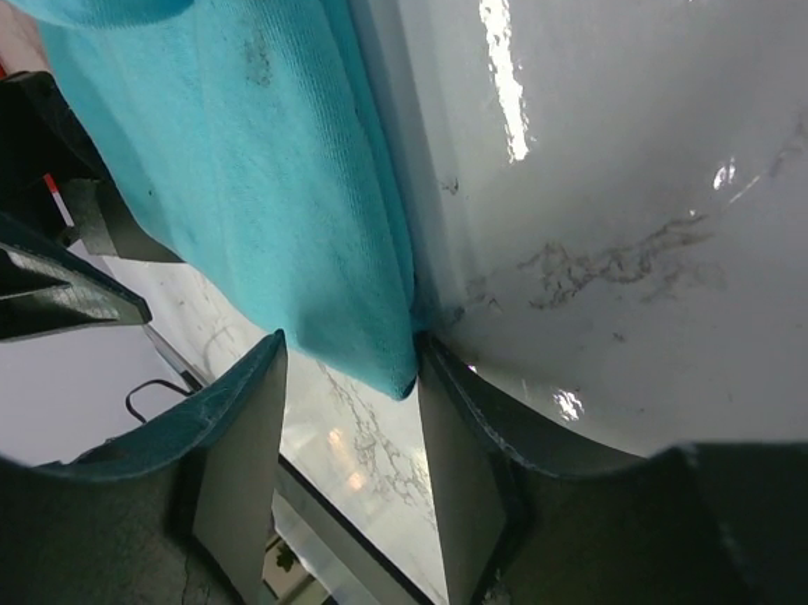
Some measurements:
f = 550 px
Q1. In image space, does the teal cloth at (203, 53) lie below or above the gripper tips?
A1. above

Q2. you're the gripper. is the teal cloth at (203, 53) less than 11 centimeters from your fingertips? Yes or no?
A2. yes

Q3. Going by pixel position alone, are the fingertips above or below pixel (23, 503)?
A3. above

